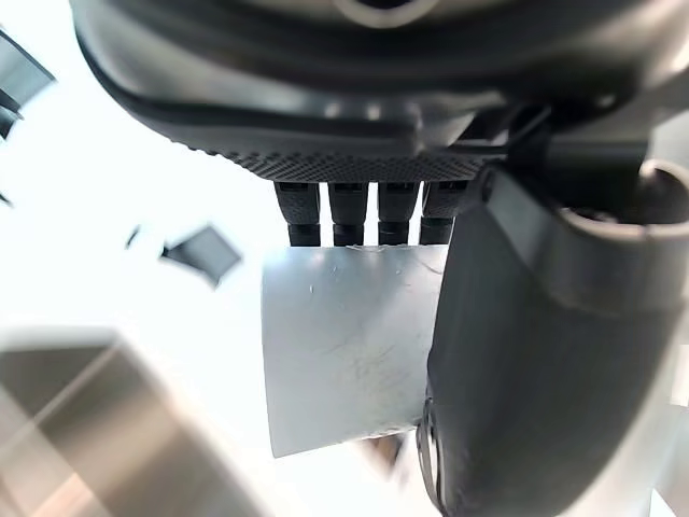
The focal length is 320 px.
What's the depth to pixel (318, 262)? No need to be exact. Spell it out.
one hundred four millimetres
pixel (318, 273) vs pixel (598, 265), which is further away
pixel (318, 273)
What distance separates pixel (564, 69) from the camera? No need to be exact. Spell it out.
forty-two millimetres
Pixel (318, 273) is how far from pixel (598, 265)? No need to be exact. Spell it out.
seventy-four millimetres
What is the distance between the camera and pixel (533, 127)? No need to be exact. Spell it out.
fifty millimetres
